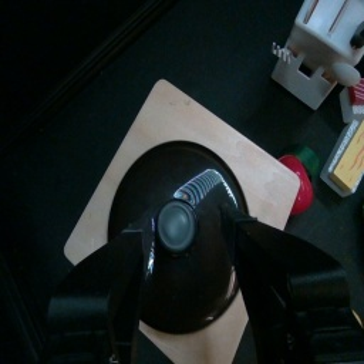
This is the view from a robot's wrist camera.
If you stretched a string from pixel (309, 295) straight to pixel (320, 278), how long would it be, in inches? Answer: 0.2 in
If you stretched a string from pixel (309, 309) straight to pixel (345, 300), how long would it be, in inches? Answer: 0.5 in
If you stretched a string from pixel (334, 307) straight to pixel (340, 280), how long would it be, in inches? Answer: 0.3 in
